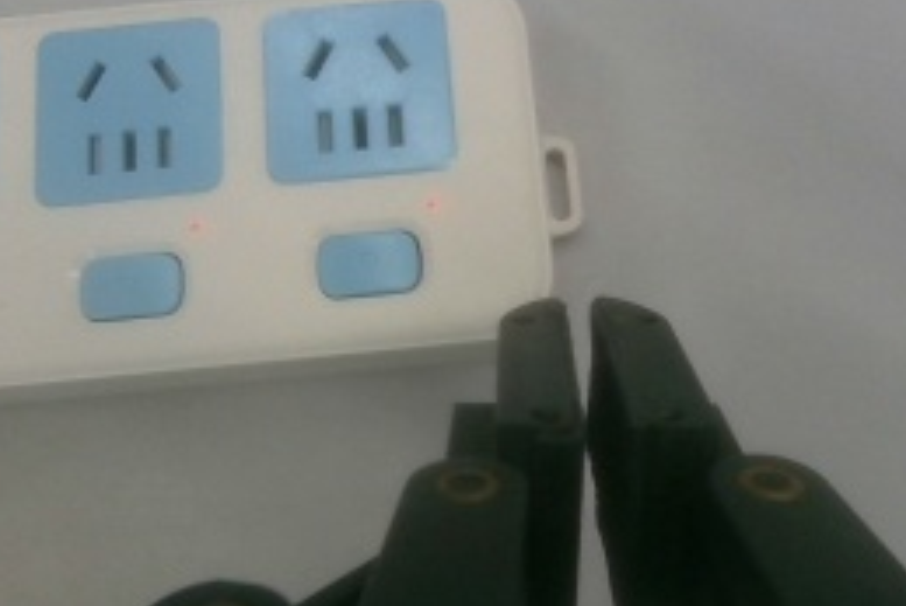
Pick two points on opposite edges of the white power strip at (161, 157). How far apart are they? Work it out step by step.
Real span ≈ 7.0 cm
Endpoints: (148, 9), (181, 379)
Apparent span = sqrt((181 - 148)^2 + (379 - 9)^2) = 371 px
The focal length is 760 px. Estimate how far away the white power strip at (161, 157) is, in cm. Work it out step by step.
Depth = focal length * real span / apparent span = 760 * 7.0 / 371 = 14.3 cm
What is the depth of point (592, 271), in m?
0.164
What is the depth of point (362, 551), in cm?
15.4
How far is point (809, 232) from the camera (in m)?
0.166
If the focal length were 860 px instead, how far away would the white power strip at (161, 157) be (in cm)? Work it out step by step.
Depth = focal length * real span / apparent span = 860 * 7.0 / 371 = 16.2 cm
